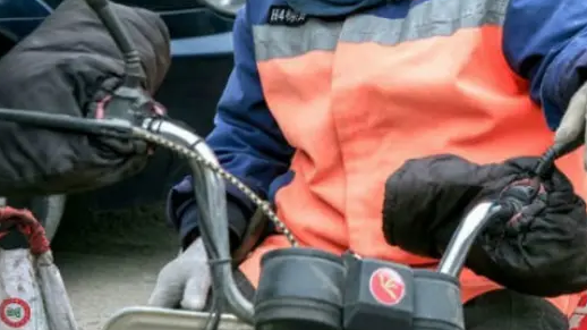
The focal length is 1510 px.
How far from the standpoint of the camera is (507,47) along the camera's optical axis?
224 cm

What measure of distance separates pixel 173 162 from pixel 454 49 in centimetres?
233

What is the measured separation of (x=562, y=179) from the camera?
1937 mm

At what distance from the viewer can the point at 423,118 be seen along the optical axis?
2.27 meters

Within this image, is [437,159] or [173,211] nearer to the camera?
[437,159]

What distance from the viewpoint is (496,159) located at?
7.31 feet

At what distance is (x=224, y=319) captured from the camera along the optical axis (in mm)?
1880

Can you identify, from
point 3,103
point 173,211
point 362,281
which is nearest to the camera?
point 362,281

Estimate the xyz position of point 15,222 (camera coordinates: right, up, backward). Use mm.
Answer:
(-512, -106, -2798)

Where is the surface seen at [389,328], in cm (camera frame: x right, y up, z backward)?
(10, -17, -162)

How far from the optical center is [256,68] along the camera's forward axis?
2.55m

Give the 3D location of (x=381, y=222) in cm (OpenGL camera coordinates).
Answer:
(13, -8, -222)

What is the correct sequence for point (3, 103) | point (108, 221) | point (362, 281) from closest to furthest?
point (362, 281)
point (3, 103)
point (108, 221)

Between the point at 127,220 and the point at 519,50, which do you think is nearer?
the point at 519,50

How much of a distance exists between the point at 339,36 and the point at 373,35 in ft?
0.20

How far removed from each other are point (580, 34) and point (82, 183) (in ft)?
2.31

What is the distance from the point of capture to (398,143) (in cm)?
229

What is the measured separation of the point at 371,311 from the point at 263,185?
97 centimetres

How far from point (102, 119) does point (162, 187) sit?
8.54 ft

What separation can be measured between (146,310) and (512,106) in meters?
0.62

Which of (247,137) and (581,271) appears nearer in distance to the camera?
(581,271)

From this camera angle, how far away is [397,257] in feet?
7.47

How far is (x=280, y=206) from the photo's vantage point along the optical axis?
2.48m
